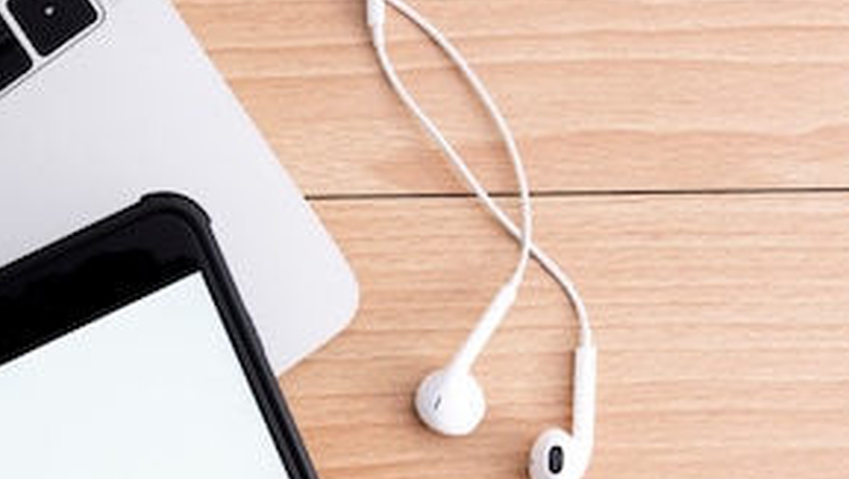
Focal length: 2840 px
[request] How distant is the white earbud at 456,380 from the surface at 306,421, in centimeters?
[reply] About 3.8 centimeters
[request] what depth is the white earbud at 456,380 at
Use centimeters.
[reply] About 67.7 centimeters
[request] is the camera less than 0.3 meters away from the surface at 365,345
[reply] No
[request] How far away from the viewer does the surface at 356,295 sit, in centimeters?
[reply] About 67.5 centimeters
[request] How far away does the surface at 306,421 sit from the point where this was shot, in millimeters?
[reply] About 689 millimeters
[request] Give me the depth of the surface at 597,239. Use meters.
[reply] About 0.691 meters
